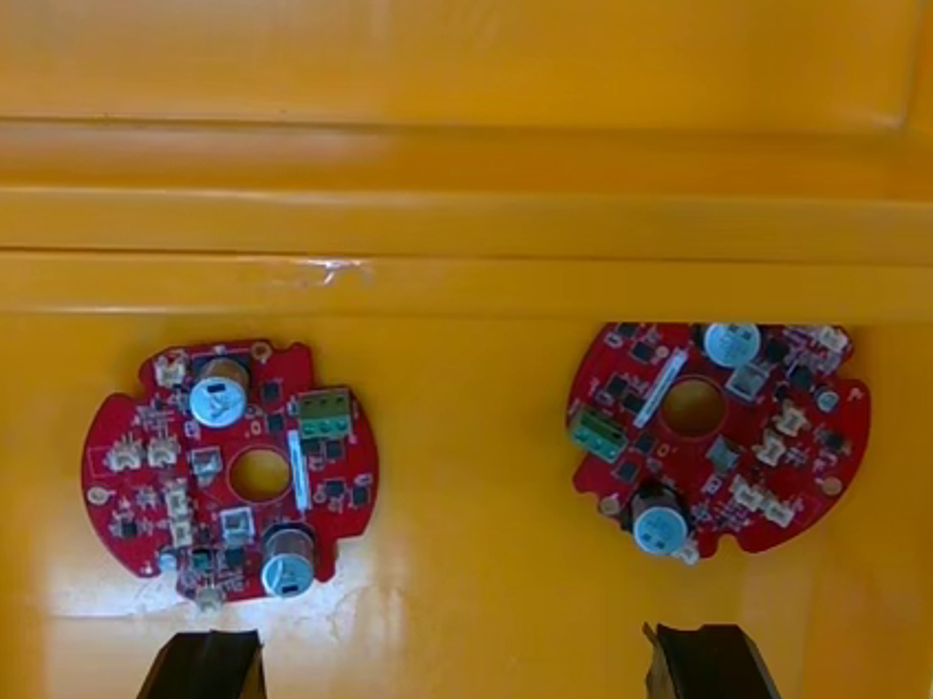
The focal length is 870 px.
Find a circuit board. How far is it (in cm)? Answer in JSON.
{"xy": [773, 433], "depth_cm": 26.4}
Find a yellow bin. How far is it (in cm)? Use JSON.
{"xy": [376, 7], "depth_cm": 24.2}
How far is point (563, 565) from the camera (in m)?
0.293
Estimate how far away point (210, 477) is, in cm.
27.1
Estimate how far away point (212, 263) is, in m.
0.196
